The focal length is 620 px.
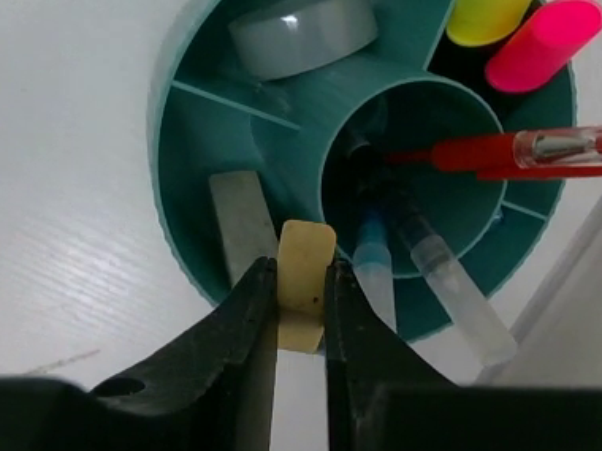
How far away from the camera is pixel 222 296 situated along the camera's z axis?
8.44 inches

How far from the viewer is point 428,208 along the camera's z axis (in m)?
0.208

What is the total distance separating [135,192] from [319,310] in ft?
0.539

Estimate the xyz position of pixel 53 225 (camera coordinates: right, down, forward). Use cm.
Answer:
(-10.8, 0.0, 27.6)

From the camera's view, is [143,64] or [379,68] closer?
[379,68]

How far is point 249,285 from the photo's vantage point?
0.124 meters

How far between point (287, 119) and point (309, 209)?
0.030 m

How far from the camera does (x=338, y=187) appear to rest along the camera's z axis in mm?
214

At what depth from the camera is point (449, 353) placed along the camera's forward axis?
1.199ft

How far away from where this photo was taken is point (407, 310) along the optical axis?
24.4 centimetres

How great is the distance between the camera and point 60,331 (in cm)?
29.6

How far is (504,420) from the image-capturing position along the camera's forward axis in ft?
0.108

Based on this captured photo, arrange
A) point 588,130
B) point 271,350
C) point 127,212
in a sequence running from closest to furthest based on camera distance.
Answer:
point 271,350 < point 588,130 < point 127,212

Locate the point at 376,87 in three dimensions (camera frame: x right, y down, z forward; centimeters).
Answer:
(2.1, -3.8, 16.9)

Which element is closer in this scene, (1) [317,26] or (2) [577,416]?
(2) [577,416]

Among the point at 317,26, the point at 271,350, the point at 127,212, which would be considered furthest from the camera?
the point at 127,212

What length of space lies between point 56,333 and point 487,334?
0.210 metres

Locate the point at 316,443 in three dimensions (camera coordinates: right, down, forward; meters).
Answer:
(0.009, 0.125, 0.363)

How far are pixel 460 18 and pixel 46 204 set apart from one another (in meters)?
0.188

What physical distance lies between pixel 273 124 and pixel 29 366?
17.6 cm

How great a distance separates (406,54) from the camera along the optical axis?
201 millimetres

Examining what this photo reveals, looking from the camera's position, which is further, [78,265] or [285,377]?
[285,377]
